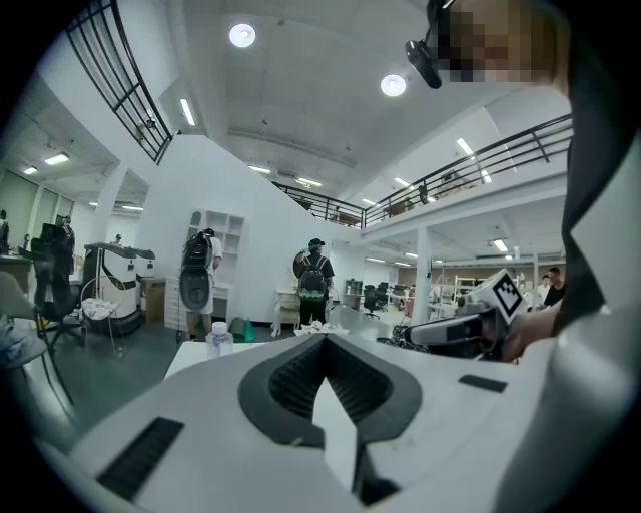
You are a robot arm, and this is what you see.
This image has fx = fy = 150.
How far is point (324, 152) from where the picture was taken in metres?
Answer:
Looks like 5.29 meters.
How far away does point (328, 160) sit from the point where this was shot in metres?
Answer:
Approximately 5.71 meters.
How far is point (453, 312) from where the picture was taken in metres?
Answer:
Roughly 2.67 meters from the viewpoint.
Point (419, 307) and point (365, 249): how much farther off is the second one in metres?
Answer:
Something like 3.84 meters.
